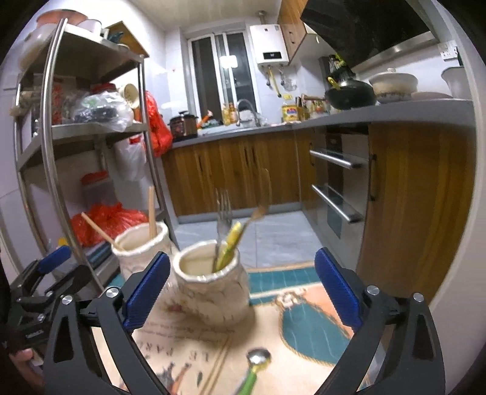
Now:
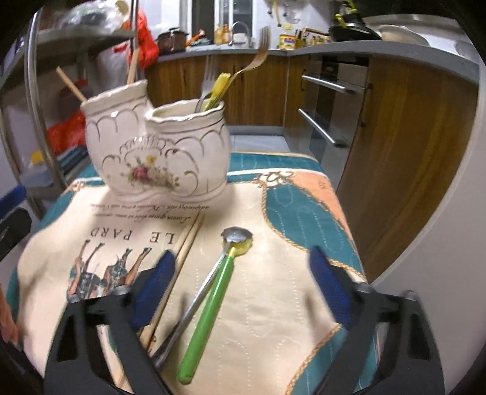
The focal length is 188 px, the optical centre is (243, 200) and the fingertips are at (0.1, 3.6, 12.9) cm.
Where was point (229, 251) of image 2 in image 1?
[253, 368]
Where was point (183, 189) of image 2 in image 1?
[213, 322]
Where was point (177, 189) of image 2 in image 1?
[208, 321]
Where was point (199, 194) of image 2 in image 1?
[226, 322]
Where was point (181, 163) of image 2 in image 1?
[209, 308]
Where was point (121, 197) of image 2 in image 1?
[160, 318]
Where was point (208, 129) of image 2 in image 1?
[227, 283]
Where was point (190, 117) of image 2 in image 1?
[213, 278]
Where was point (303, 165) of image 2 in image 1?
[315, 278]
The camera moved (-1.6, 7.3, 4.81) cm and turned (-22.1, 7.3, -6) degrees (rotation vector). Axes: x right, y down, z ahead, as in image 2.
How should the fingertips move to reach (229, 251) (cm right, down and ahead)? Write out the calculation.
In image 1: (253, 368)
Lens distortion: too large to triangulate
Depth by eye ~ 15.7 cm
Right of the camera = (x - centre x) * depth / focal length = (229 - 243) * 15.7 / 188 = -1.2 cm
Down from the camera = (y - centre y) * depth / focal length = (251 - 200) * 15.7 / 188 = 4.3 cm
From the fingertips = (right, down, depth) - fingertips = (-1.2, 4.3, 15.7) - (0.1, 3.6, 12.9) = (-1.3, 0.7, 2.8) cm
Between the fingers? no
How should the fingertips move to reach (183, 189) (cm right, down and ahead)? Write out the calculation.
In image 1: (213, 322)
Lens distortion: too large to triangulate
Depth by eye ~ 18.3 cm
Right of the camera ~ -6.0 cm
Down from the camera ~ -1.2 cm
From the fingertips = (right, down, depth) - fingertips = (-6.0, -1.2, 18.3) - (0.1, 3.6, 12.9) = (-6.1, -4.8, 5.4) cm
Between the fingers? no
